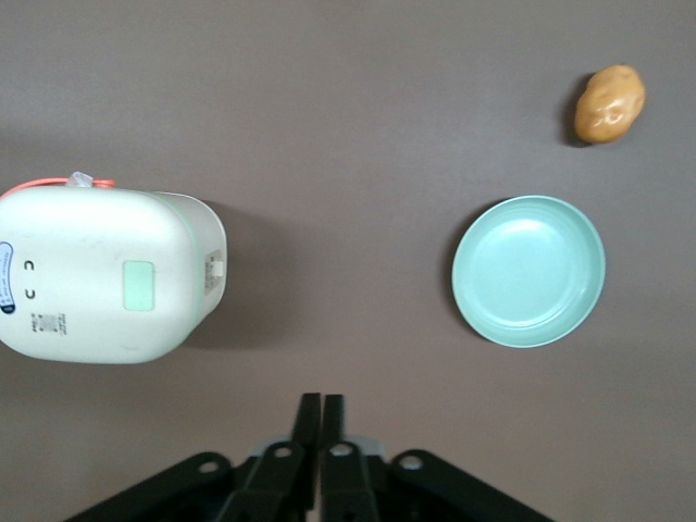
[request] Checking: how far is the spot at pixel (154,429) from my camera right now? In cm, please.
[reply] ~57.9 centimeters
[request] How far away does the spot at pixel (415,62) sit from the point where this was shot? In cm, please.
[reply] ~51.6 centimeters
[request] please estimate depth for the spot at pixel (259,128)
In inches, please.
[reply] ~20.6 inches
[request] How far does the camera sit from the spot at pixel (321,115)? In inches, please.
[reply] ~20.6 inches
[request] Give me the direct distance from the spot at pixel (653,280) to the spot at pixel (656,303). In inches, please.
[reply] ~1.4 inches
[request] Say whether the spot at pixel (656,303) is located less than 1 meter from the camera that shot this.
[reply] yes
